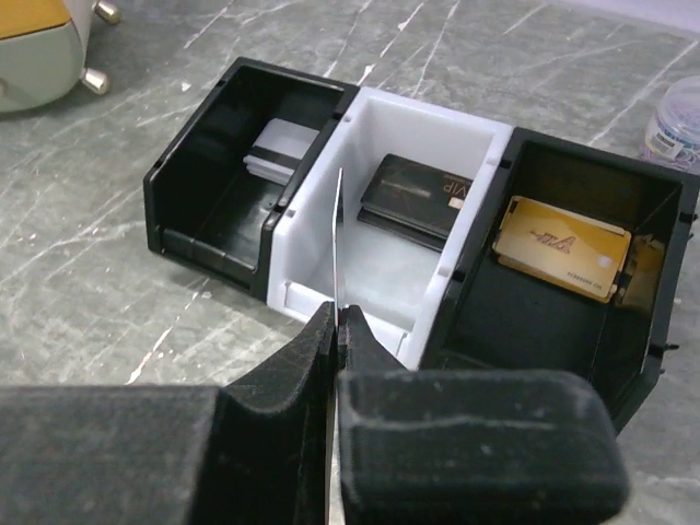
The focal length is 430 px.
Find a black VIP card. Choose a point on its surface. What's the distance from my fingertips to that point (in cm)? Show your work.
Where the fingertips would meet: at (349, 308), depth ≈ 14.9 cm
Black VIP card: at (413, 199), depth ≈ 36.1 cm
Forward = object depth - fingertip depth = 36.1 - 14.9 = 21.2 cm
Right of the fingertips ≈ 5.0 cm
Down from the fingertips ≈ -6.7 cm
Distance = √(forward² + right² + down²) = √(21.2² + 5.0² + (-6.7)²) = 22.8 cm
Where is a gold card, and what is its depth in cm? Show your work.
Location: (572, 251)
Opposite edges: (501, 228), (621, 268)
Span in the image = √((621 - 501)² + (268 - 228)²) = 126 px
Physical span ≈ 9.1 cm
Depth = focal length × physical span / span in the image = 430 × 9.1 / 126 = 31.1 cm
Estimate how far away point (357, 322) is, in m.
0.12
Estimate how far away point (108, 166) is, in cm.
44.6
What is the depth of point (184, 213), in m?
0.37
